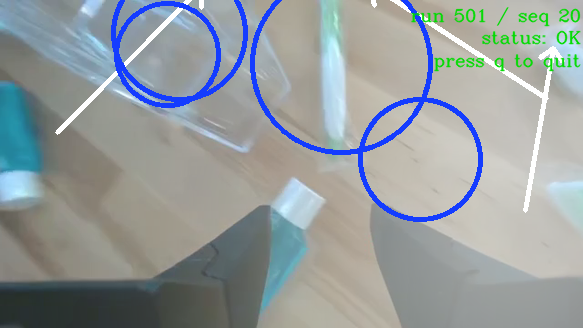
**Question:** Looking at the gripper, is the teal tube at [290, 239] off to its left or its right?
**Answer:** Left, as far as I can tell.

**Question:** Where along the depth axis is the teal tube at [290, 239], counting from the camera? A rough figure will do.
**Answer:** About 16 cm from the camera.

